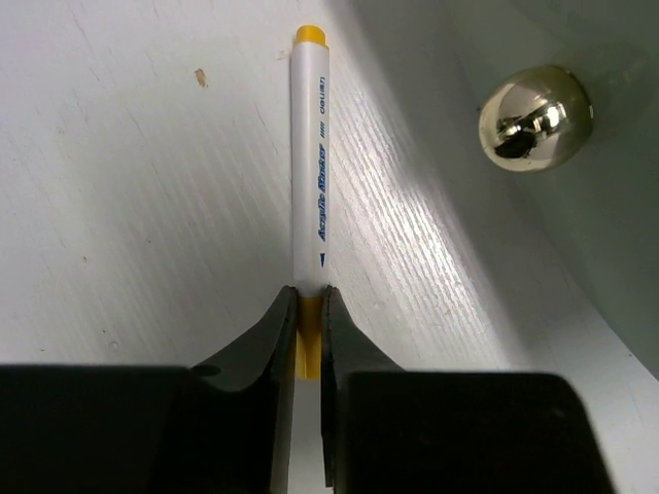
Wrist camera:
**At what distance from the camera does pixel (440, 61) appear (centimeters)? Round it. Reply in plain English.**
In this image, the depth of pixel (440, 61) is roughly 14 centimeters.

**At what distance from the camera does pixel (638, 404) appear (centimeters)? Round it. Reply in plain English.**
In this image, the depth of pixel (638, 404) is roughly 16 centimeters.

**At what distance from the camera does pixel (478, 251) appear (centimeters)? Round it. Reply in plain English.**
In this image, the depth of pixel (478, 251) is roughly 15 centimeters.

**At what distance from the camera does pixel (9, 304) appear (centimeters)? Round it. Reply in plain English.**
In this image, the depth of pixel (9, 304) is roughly 15 centimeters.

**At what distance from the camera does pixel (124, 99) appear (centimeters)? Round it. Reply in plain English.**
In this image, the depth of pixel (124, 99) is roughly 14 centimeters.

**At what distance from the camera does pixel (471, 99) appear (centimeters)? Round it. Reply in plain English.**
In this image, the depth of pixel (471, 99) is roughly 15 centimeters.

